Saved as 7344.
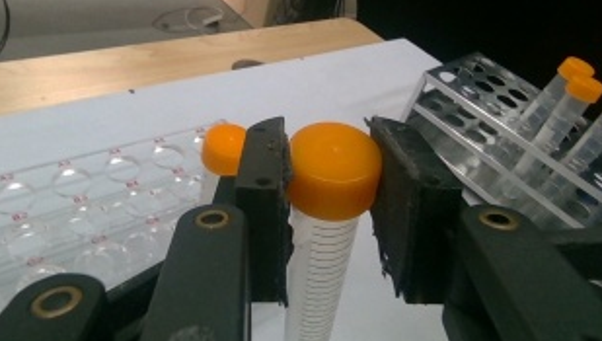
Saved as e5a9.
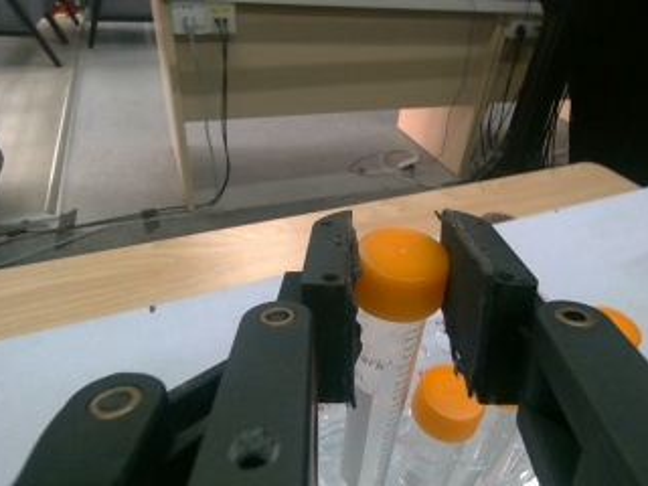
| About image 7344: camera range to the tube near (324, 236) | 10.4 cm. |
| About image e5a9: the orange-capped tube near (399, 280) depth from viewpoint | 9.3 cm. |
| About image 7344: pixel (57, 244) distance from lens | 16.8 cm. |
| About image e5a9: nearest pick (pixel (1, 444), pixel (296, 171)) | Pixel (1, 444). |
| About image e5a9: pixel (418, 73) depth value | 154.3 cm. |
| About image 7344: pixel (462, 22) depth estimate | 116.3 cm. |
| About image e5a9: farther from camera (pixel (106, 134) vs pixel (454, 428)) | Pixel (106, 134). |
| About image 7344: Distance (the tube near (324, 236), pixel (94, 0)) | 204.6 cm. |
